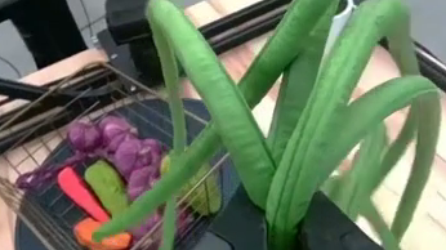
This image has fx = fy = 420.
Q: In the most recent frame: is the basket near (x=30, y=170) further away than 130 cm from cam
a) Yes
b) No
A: b)
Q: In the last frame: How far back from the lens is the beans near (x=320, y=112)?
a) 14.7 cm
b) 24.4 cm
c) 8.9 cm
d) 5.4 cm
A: c)
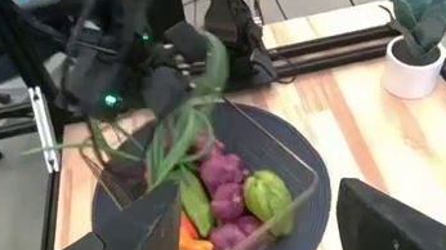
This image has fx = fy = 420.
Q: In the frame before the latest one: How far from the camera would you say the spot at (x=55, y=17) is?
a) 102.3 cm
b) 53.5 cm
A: a)
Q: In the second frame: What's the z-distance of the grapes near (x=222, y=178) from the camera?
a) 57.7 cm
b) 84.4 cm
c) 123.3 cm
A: a)
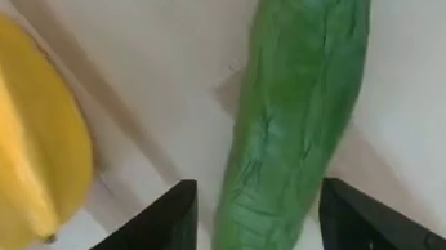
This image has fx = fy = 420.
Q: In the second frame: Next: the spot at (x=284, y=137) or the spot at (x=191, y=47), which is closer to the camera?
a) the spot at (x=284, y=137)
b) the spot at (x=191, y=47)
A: b)
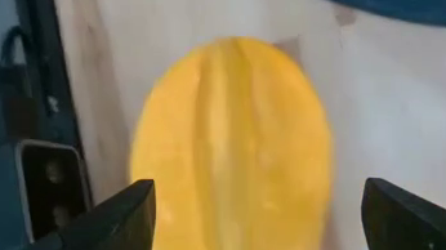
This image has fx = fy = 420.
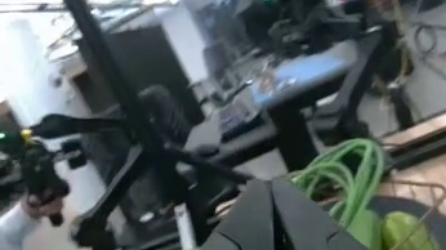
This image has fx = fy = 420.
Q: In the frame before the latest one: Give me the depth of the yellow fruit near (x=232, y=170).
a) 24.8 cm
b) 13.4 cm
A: b)
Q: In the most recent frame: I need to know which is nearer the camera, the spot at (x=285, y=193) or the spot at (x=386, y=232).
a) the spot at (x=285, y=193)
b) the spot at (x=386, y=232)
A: a)
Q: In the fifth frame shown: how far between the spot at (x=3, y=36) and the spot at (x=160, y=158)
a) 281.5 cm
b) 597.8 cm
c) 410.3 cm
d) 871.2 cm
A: c)
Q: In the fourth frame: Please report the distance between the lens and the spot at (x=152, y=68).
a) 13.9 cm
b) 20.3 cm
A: b)
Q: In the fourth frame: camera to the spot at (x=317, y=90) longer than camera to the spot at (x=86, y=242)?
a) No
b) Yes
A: b)
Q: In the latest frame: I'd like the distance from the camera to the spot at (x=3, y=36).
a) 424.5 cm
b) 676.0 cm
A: a)
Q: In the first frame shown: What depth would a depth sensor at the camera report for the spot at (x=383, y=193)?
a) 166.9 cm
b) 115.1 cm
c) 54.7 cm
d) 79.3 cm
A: c)
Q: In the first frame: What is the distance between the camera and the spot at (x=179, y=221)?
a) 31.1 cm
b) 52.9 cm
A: b)
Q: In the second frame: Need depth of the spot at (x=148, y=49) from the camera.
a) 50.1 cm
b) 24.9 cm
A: a)
